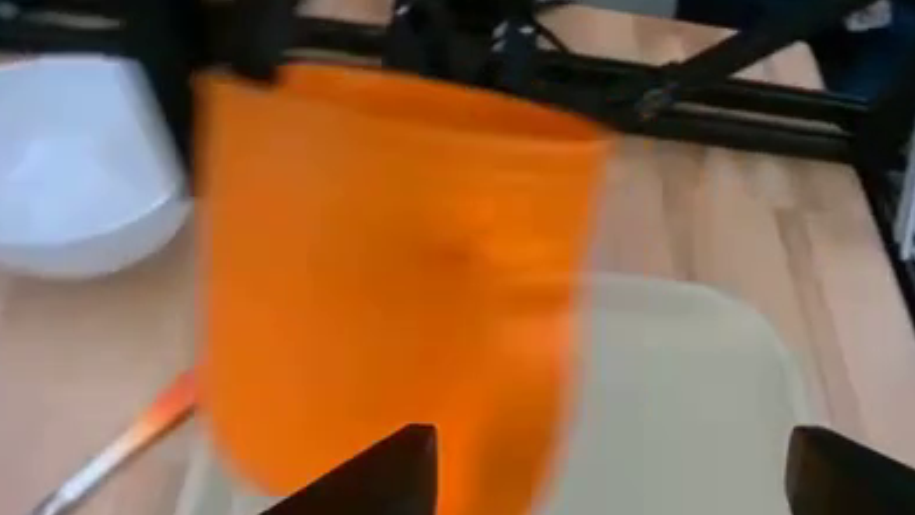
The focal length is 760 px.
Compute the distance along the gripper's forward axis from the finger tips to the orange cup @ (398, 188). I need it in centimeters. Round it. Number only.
3
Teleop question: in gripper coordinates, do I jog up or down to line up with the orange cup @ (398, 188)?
up
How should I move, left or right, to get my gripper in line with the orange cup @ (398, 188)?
left
